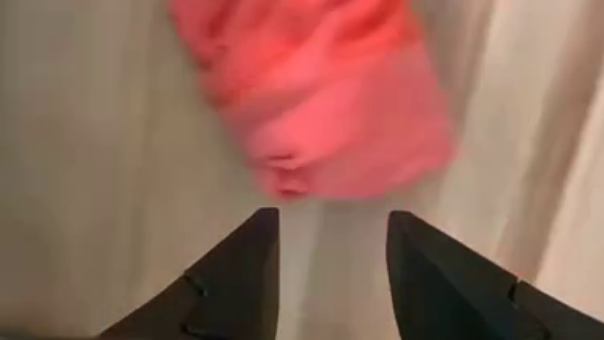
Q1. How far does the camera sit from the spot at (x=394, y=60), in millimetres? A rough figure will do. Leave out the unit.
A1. 158

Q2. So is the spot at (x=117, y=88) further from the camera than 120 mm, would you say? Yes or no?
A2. Yes.

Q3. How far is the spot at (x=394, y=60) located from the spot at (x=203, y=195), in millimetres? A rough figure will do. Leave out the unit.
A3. 92

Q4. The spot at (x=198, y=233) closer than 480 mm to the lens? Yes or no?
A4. Yes.

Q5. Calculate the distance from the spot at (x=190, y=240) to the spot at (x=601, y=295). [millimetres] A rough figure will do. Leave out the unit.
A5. 166

